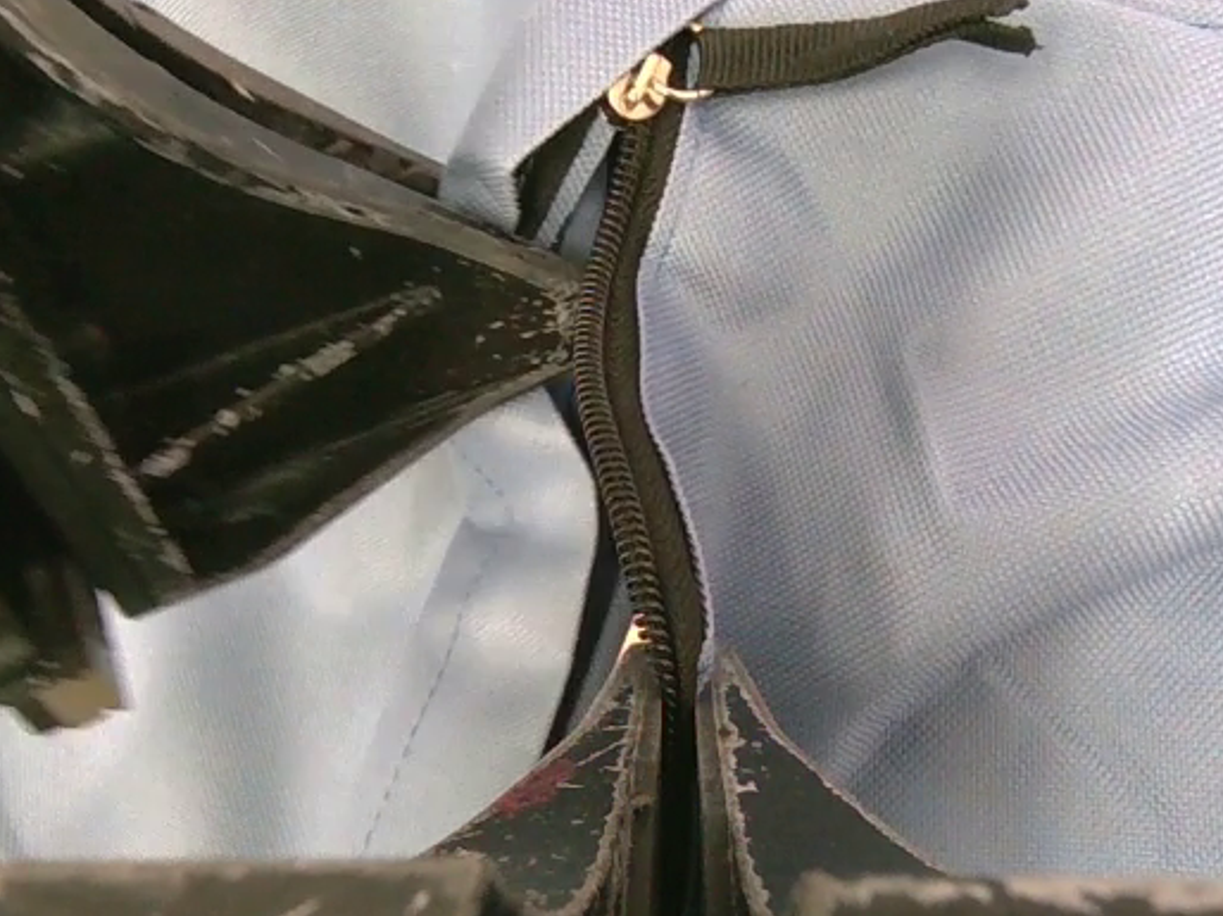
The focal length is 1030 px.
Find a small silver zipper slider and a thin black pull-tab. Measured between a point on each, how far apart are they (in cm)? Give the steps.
Small silver zipper slider: pixel (641, 93), depth ~ 14.8 cm
Thin black pull-tab: pixel (774, 58), depth ~ 15.0 cm
Offset across the image ~ 2.0 cm
Depth offset = 15.0 - 14.8 = 0.2 cm
Straight-line distance = sqrt(offset across the image**2 + depth offset**2) = sqrt(2.0**2 + 0.2**2) = 2.0 cm
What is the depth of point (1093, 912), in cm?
3.3
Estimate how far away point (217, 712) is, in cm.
22.2
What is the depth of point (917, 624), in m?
0.144
